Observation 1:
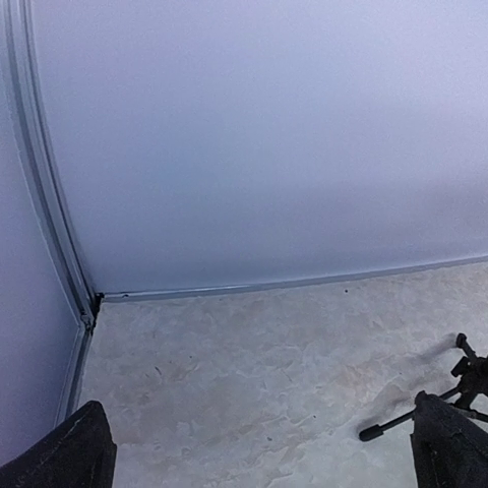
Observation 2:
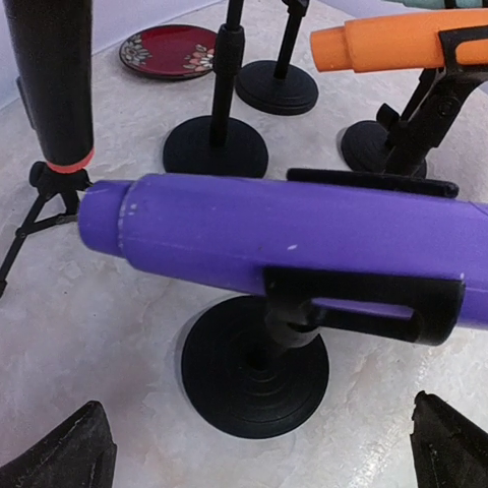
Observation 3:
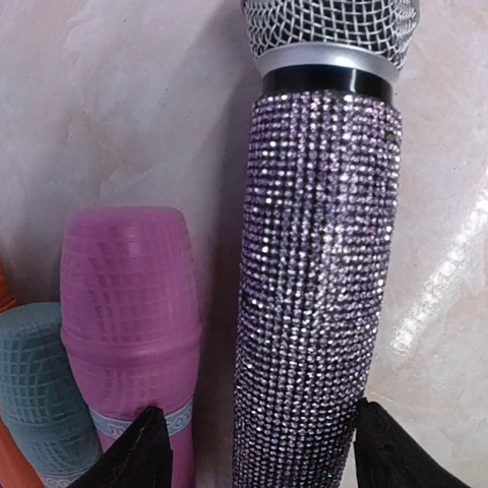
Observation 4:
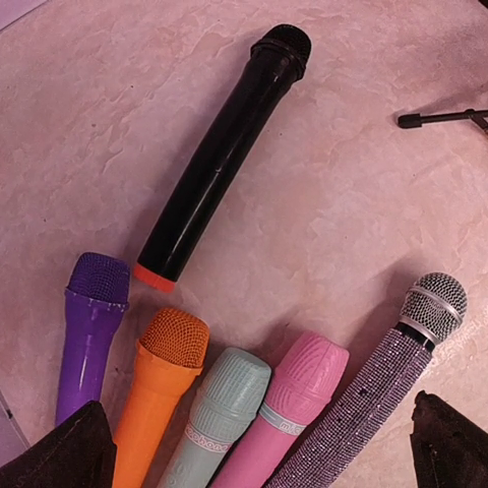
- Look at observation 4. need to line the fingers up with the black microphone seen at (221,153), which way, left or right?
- Left
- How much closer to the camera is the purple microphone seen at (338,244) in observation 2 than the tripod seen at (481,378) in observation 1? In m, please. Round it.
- 0.18m
